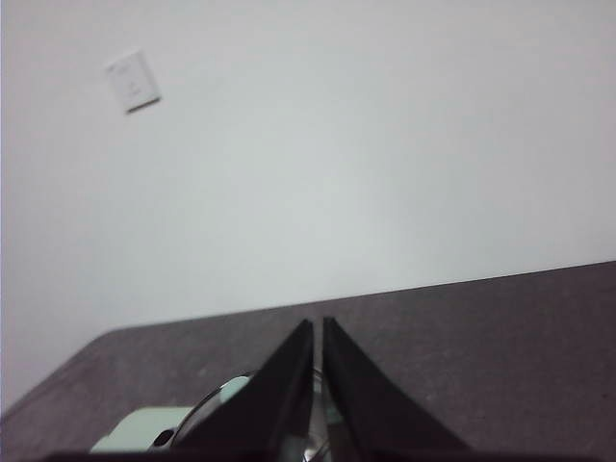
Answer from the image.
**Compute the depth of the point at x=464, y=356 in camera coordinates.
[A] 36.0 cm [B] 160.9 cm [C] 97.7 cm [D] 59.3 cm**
[D] 59.3 cm

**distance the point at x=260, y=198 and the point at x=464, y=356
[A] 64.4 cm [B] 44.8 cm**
[B] 44.8 cm

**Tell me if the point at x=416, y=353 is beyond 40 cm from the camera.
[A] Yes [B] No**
[A] Yes

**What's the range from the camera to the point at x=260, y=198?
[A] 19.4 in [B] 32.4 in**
[B] 32.4 in

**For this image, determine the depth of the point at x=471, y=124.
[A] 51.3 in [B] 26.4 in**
[B] 26.4 in

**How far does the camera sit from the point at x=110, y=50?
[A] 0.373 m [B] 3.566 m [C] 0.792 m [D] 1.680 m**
[C] 0.792 m

